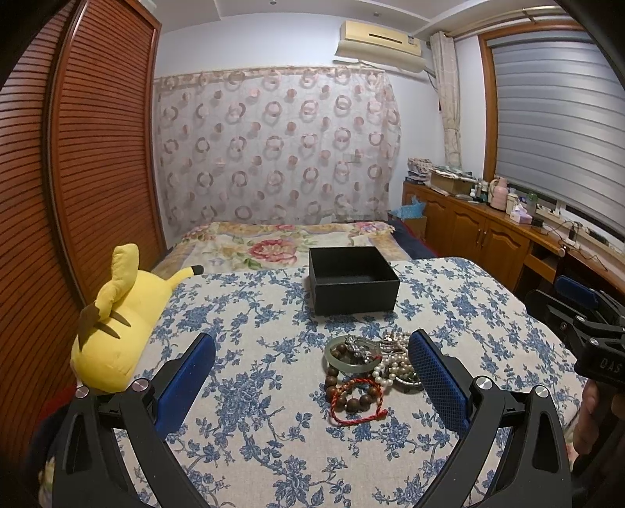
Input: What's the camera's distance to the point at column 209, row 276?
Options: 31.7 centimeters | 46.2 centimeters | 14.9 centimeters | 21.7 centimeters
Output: 46.2 centimeters
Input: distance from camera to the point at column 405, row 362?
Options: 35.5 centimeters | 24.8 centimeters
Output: 24.8 centimeters
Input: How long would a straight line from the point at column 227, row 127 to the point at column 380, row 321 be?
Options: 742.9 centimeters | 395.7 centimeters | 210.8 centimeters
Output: 210.8 centimeters
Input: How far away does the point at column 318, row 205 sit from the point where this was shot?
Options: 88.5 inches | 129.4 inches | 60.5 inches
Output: 88.5 inches
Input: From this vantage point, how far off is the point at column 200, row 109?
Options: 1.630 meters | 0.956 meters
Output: 1.630 meters
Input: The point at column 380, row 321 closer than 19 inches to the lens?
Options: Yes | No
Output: Yes
